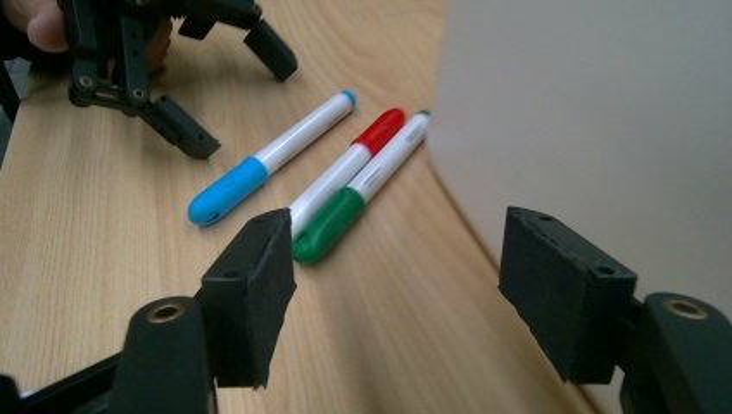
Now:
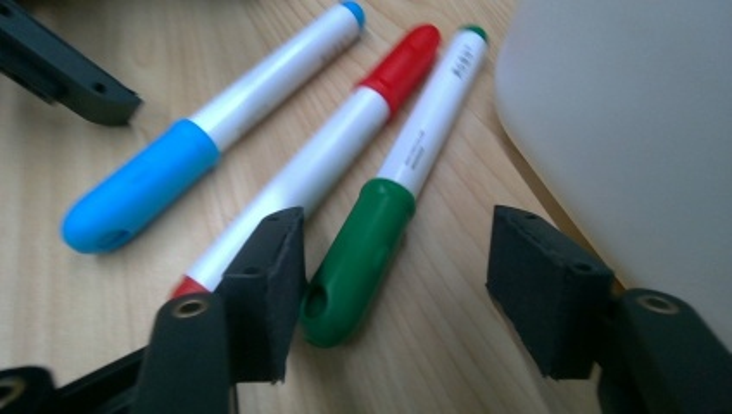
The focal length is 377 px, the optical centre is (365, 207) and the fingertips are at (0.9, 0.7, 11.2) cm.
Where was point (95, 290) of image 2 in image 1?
[200, 245]
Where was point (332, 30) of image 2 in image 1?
[336, 107]
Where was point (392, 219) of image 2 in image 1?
[349, 209]
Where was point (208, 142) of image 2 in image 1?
[262, 168]
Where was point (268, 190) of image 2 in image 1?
[297, 201]
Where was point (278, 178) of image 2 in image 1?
[303, 194]
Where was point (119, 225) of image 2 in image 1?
[216, 209]
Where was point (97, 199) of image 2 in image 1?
[207, 195]
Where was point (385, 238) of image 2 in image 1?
[344, 218]
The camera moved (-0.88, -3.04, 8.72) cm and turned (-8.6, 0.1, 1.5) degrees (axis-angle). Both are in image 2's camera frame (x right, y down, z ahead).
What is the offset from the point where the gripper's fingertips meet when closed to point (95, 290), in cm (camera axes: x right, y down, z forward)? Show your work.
In image 1: (200, 245)
Lens distortion: small
Corrected for the turn = (200, 245) rotated by (8.6, -0.1, -1.5) degrees = (200, 193)
Parallax in x = 200 - 95 = 105 px
Pixels from centre = 200 - 365 = -165 px
Depth = (focal length × move right - pixels from centre × move ahead) / parallax = (377 × (-0.88) - (-165) × 8.72) / 105 = (-331.76 - (-1438.8)) / 105 = 1107.04 / 105 = 10.5 cm
Right of the camera = (x - centre x) × depth / focal length = (95 - 365) × 10.5 / 377 = -7.5 cm
Down from the camera = (y - centre y) × depth / focal length = (290 - 207) × 10.5 / 377 = 2.3 cm
From the fingertips = (right, down, depth) - fingertips = (-7.5, 2.3, 10.5) - (0.9, 0.7, 11.2) = (-8.4, 1.6, -0.7) cm
Is that point where the fingertips would close? no
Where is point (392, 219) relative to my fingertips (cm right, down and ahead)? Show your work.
In image 1: (349, 209)
Lens distortion: small
Corrected for the turn = (349, 209) rotated by (8.6, -0.1, -1.5) degrees = (347, 152)
Parallax in y = 152 - 219 = -67 px
Pixels from centre = 152 - 207 = -55 px
Depth = (focal length × move down - pixels from centre × move ahead) / parallax = (377 × (-3.04) - (-55) × 8.72) / (-67) = (-1146.08 - (-479.6)) / (-67) = -666.48 / (-67) = 9.9 cm
Right of the camera = (x - centre x) × depth / focal length = (392 - 365) × 9.9 / 377 = 0.7 cm
Down from the camera = (y - centre y) × depth / focal length = (219 - 207) × 9.9 / 377 = 0.3 cm
From the fingertips = (right, down, depth) - fingertips = (0.7, 0.3, 9.9) - (0.9, 0.7, 11.2) = (-0.2, -0.4, -1.3) cm
Is that point where the fingertips would close? yes
